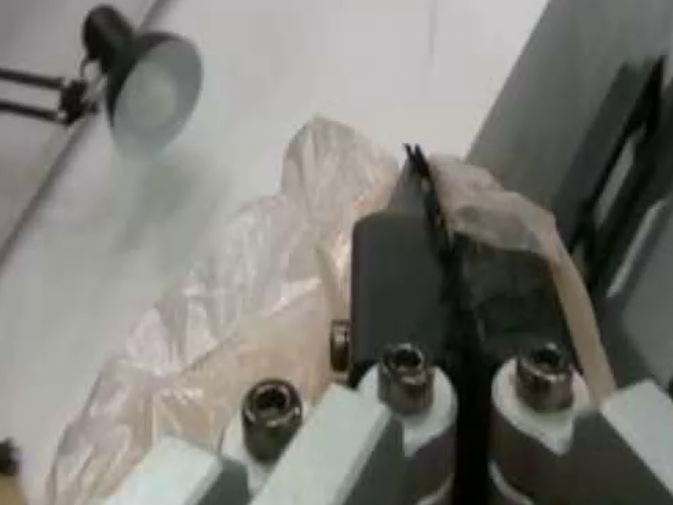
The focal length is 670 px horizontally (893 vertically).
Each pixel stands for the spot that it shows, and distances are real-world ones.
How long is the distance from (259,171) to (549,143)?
1.333ft

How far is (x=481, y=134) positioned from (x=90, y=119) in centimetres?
58.7

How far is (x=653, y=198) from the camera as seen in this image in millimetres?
698

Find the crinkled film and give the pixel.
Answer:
[263,252]

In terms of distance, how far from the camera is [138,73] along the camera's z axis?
72.6cm

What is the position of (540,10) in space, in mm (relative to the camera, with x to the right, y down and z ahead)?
(249, -222, 797)

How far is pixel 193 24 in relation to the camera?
0.99 meters

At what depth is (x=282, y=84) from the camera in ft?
2.96

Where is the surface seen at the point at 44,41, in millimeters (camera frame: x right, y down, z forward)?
(-453, -248, 1059)

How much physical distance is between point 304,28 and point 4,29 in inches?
20.69

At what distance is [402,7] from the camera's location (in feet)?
2.85

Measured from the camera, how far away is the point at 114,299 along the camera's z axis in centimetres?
90.9

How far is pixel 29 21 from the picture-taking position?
1083 millimetres

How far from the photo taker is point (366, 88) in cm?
85.3

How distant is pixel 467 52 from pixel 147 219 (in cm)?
45.6
